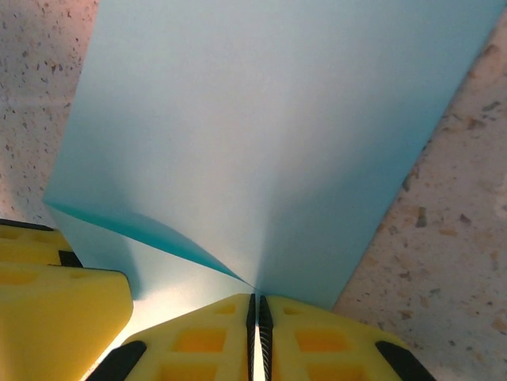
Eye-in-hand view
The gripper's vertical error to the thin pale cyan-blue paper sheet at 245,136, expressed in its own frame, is 2 in up.
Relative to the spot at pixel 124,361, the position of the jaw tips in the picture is higher.
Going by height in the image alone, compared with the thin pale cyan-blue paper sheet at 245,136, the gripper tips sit lower.
